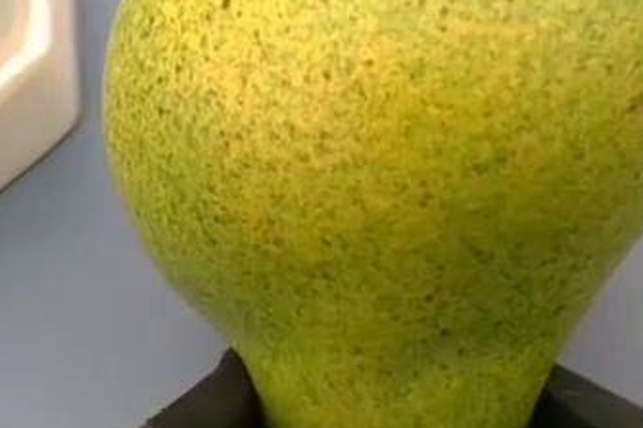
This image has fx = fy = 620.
Work out whether, in its camera frame, the gripper shifts up or down to point straight at the yellow-green pear located at 415,208.
up
